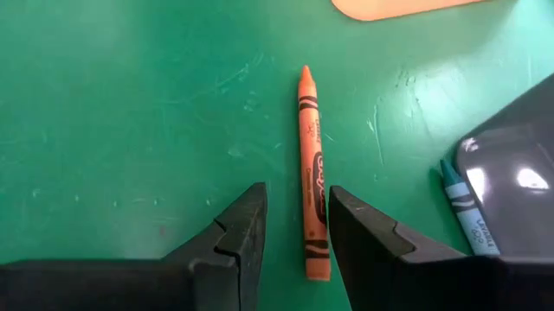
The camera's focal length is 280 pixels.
wondering how long the orange crayon is
Give it in centimetres. Number only.
8.5
I want to know how far the orange crayon is from the camera. Give it in centimetres. Number only.
10.4
